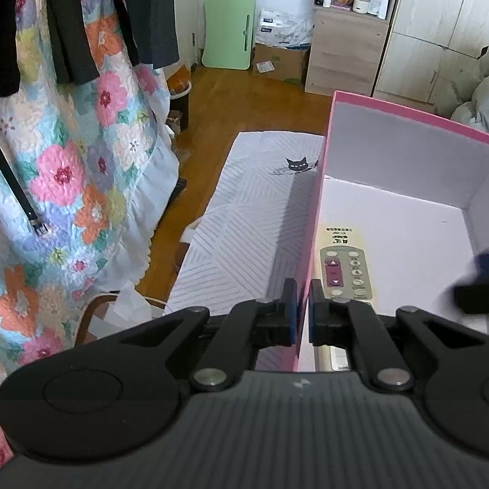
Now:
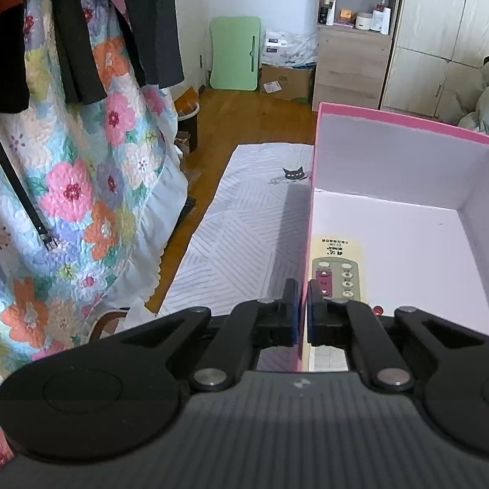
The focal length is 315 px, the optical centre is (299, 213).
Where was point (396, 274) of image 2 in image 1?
[401, 272]
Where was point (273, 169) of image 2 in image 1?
[276, 159]
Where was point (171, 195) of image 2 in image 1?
[161, 177]
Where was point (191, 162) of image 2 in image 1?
[182, 142]
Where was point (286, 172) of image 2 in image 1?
[290, 163]
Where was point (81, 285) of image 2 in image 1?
[72, 270]
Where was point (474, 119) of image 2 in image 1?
[471, 109]
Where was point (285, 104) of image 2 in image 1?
[277, 84]
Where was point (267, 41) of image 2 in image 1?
[262, 21]
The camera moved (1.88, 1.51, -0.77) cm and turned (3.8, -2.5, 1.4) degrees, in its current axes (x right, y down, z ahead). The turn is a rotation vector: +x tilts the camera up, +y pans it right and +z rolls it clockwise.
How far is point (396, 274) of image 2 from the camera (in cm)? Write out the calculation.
Same point in image 1: (401, 272)
Lens distortion: too large to triangulate
Depth ≈ 28.2 cm
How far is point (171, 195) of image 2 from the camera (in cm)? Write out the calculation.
Same point in image 1: (161, 177)
Lens distortion: too large to triangulate
Depth ≈ 108.8 cm
